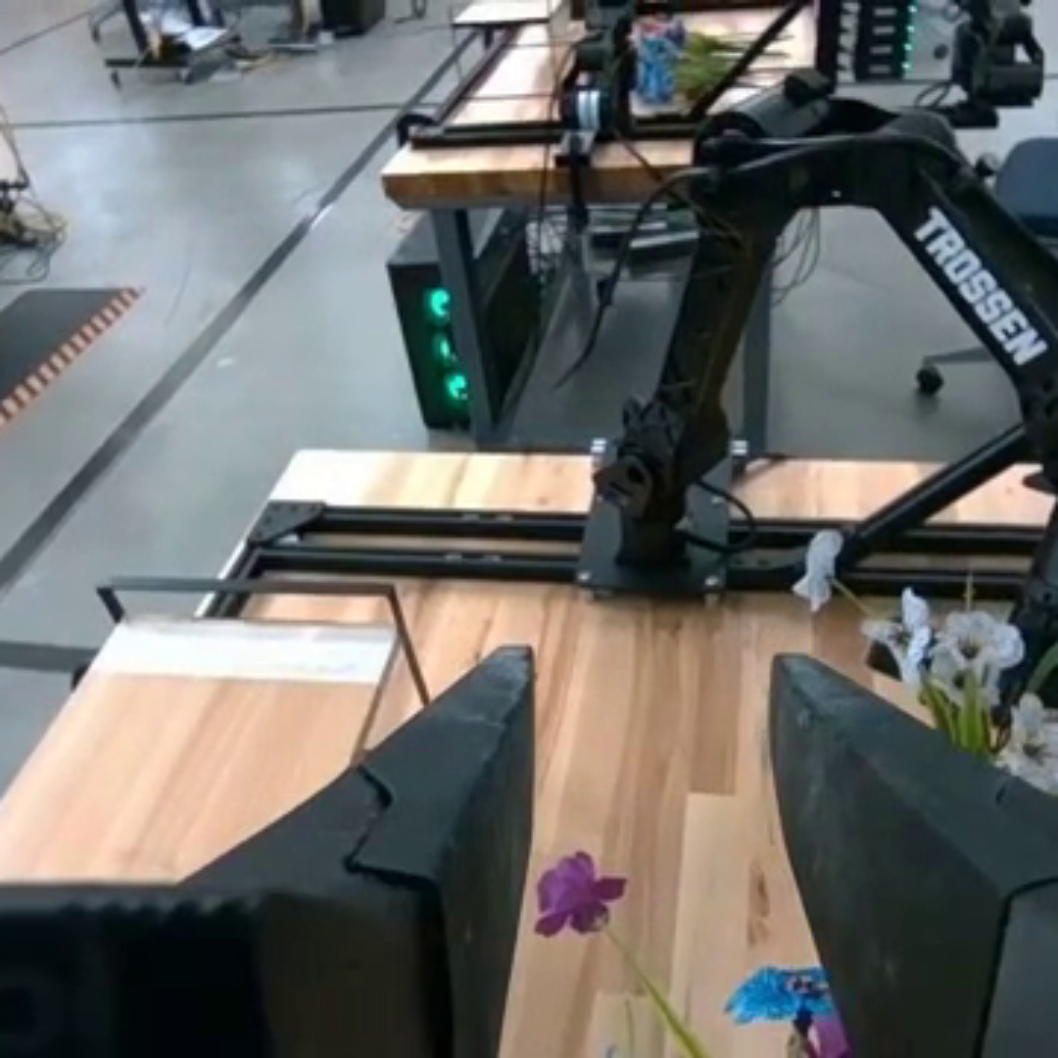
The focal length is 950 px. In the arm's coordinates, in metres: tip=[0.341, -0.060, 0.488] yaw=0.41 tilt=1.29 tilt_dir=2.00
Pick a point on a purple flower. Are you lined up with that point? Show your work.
Purple flower: pixel (577, 894)
Spot straight below the gripper: below the picture
Gap right in the picture ≈ -0.028 m
Gap up in the picture ≈ 0.129 m
Picture right, in the arm's axes = (cos(yaw), sin(yaw)) = (cos(0.41), sin(0.41)) = (0.917, 0.399)
Picture up, in the arm's axes = (-sin(yaw), cos(yaw)) = (-0.399, 0.917)
Move = gap right × picture right + gap up × picture up = -0.028 × (0.917, 0.399) + 0.129 × (-0.399, 0.917) = (-0.077, 0.107) m
New position = tip + move = (0.341, -0.060) + (-0.077, 0.107) = (0.264, 0.047) m
Distance to move = √((-0.077)² + 0.107²) = 0.132 m
Lined up (within 0.02 m)? 0.132 ≥ 0.02, so no
